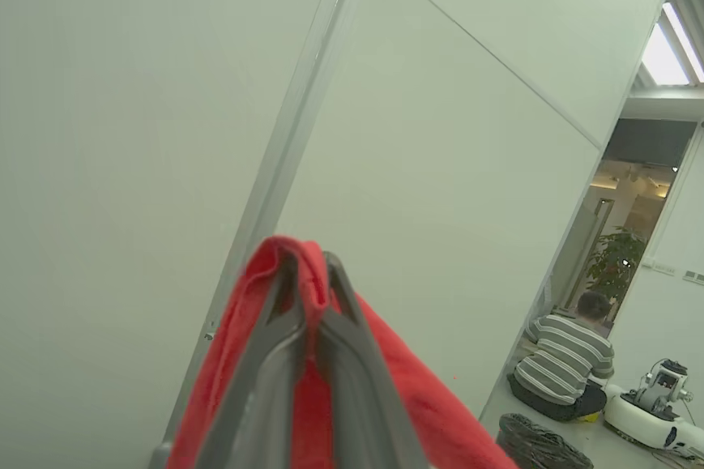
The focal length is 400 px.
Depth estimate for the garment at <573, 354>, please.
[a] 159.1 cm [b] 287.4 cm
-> [b] 287.4 cm
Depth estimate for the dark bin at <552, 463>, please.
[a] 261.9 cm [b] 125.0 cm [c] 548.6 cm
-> [b] 125.0 cm
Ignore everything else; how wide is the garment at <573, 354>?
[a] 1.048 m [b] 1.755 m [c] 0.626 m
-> [c] 0.626 m
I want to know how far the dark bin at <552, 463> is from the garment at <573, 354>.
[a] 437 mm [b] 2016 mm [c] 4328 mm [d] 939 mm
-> [b] 2016 mm
